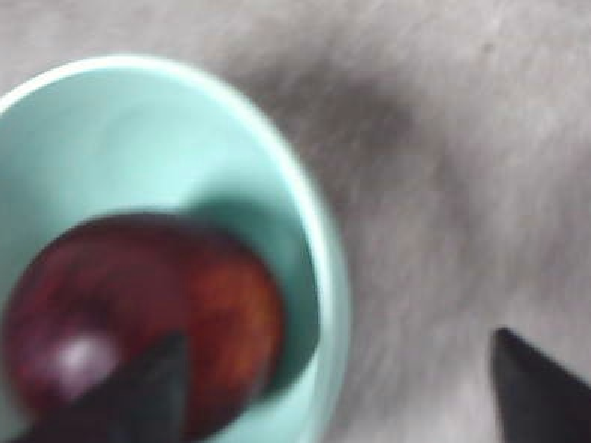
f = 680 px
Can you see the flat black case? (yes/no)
No.

How much does the wrist need to advance for the fingertips to be even with the plum seen at column 136, row 318?
About 0.021 metres.

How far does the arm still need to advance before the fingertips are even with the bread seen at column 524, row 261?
I can't tell, because I don't see any bread.

Give a pixel on a bowl, and its distance along the optical axis in meters.
column 327, row 267, 0.140 metres

